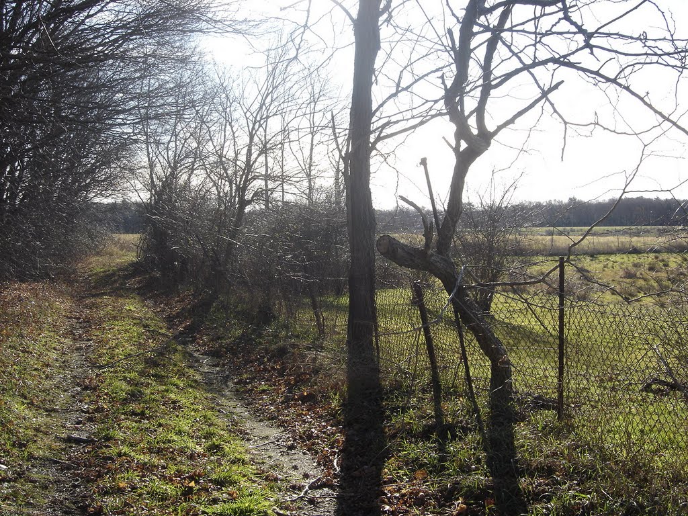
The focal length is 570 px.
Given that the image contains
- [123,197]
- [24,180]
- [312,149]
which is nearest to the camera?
[24,180]

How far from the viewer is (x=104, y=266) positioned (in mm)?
31156

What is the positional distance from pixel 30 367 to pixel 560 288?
7.86 metres

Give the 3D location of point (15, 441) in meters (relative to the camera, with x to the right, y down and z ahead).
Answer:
(-3.37, 1.88, 5.88)

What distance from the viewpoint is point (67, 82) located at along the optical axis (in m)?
11.5

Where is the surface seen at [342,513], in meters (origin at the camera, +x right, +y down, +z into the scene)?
(-0.02, 2.31, 5.18)

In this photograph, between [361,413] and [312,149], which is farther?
[312,149]

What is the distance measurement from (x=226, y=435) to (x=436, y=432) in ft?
8.48

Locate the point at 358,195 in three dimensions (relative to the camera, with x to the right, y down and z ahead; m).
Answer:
(0.23, -1.00, 9.08)

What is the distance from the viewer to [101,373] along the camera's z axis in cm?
920

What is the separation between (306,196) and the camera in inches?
650

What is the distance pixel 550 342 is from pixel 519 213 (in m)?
6.76

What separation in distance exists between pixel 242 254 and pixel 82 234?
11.7 m

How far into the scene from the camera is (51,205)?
15.9 metres

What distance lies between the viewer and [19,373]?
27.5ft

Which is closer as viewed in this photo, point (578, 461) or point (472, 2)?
point (578, 461)

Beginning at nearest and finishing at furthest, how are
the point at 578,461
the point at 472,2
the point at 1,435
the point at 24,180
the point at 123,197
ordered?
the point at 578,461 → the point at 1,435 → the point at 472,2 → the point at 24,180 → the point at 123,197

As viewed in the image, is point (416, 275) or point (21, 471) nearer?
point (21, 471)

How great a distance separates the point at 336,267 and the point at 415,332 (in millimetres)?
6670

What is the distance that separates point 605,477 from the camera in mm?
4684

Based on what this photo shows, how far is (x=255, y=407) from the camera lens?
849cm

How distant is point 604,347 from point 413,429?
7.55 ft

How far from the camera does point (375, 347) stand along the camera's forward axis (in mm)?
8867
